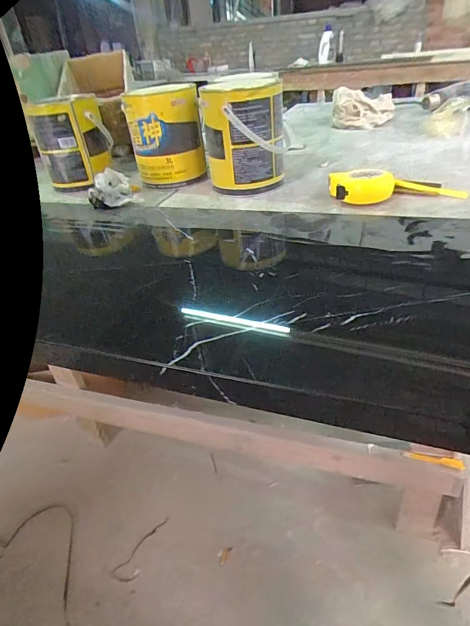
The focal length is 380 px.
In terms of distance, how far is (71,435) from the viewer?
132.3cm

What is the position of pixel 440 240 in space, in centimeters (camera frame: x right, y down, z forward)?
(25.7, -9.0, 47.4)

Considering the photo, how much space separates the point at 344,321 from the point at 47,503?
3.850ft

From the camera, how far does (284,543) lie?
39.73 inches

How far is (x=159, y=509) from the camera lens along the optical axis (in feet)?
3.589

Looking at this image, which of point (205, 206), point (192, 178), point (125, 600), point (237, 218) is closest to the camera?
point (237, 218)

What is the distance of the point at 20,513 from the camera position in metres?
1.120

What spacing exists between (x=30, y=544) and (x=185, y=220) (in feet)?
3.411

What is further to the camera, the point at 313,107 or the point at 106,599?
the point at 313,107

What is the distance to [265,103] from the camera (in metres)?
0.603

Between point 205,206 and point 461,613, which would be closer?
point 205,206

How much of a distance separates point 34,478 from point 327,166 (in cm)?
124.1

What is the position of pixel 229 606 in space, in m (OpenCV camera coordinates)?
(-0.014, 0.705, 0.914)

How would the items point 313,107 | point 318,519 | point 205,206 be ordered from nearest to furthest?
point 205,206
point 318,519
point 313,107

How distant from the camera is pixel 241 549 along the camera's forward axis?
39.49 inches

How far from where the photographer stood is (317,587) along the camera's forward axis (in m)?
0.930

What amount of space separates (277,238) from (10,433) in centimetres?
126.9

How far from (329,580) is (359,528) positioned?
150 millimetres

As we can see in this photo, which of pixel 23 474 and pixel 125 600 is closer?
pixel 125 600

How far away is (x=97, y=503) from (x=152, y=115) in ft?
3.506

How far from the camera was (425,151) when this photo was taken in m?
0.810

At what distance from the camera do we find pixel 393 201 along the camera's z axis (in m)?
0.598

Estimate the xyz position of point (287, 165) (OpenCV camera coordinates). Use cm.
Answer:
(10.9, -30.6, 78.8)
